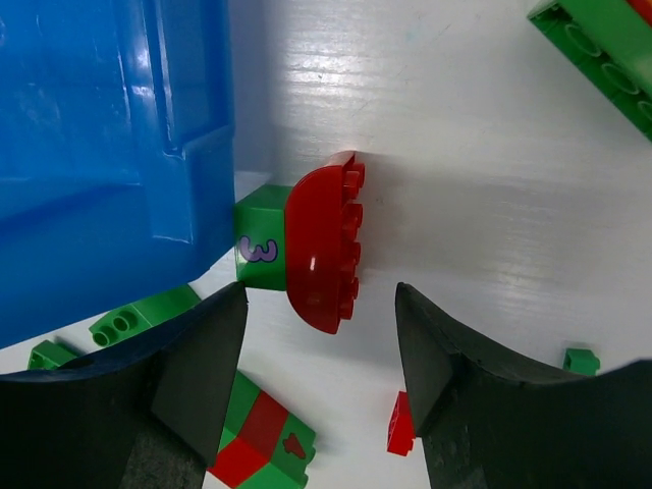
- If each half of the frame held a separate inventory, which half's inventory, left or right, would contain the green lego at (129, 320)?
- Left
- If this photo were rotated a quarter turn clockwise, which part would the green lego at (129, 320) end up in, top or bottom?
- Top
